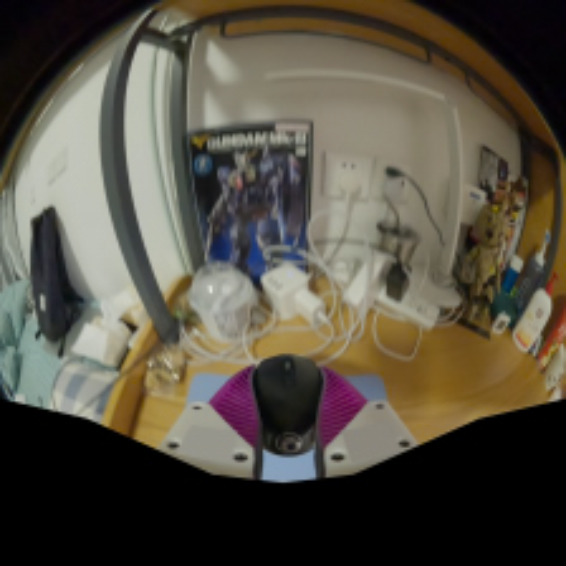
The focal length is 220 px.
Question: Who's farther from the camera here, point (142, 355) or point (420, 286)?
Answer: Point (420, 286), by depth.

Question: If you stretched a string from point (231, 180) straight to point (142, 355), how long would it be? Round it.
Answer: About 30 centimeters apart.

Question: Between point (420, 286) and point (458, 286), what's the distance? Round it.
Answer: About 11 centimeters, straight-line.

Question: I need to know: is point (458, 286) over 20 centimeters from the camera? Reply YES or NO.
Answer: YES.

Question: Say the depth of point (231, 180). Round it.
Answer: Close to 31 centimeters.

Question: From the camera's point of view, is point (147, 408) or point (114, 301) farther away?
Answer: I'd go with point (114, 301).

